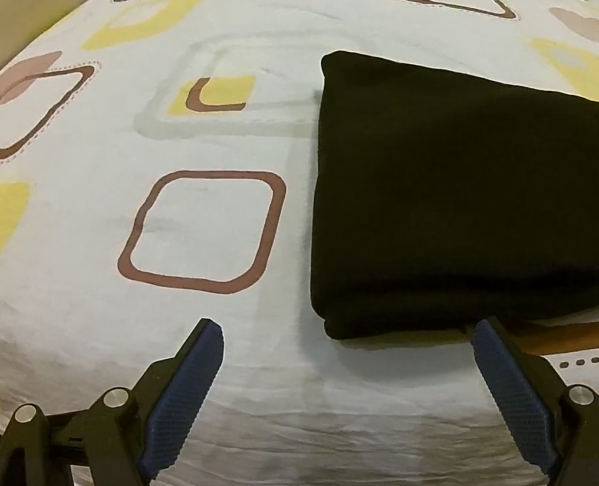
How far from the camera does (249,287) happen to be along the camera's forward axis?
0.207 metres

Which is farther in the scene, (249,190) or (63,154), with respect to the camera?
(63,154)

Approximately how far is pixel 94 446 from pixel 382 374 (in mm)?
144

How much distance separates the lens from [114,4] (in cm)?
64.5

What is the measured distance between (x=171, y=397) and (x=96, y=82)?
0.471 m

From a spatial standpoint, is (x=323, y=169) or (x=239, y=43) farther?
(x=239, y=43)

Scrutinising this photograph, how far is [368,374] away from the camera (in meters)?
0.173

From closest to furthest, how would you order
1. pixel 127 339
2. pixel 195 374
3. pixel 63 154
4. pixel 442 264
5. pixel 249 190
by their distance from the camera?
pixel 195 374, pixel 442 264, pixel 127 339, pixel 249 190, pixel 63 154

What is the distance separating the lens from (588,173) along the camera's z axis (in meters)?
0.179

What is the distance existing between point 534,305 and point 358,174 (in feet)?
0.380

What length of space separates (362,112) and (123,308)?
204 millimetres

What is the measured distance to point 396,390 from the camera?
6.57 inches

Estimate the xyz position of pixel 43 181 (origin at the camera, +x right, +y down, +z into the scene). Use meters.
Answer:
(-0.256, -0.055, 0.285)

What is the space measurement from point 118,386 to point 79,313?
6.1 centimetres

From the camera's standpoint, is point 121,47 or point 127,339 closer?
point 127,339

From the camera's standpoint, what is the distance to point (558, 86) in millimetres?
323

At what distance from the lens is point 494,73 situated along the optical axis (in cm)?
33.5

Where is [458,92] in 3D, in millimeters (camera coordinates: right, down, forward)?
(116, -112, 231)

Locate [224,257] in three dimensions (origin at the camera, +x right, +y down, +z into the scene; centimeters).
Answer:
(-4.7, 0.9, 22.1)

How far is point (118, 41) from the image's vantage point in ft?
1.581

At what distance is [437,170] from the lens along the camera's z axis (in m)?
0.187

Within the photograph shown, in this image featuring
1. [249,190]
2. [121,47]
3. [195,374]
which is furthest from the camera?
[121,47]

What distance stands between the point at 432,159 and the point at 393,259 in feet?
0.250
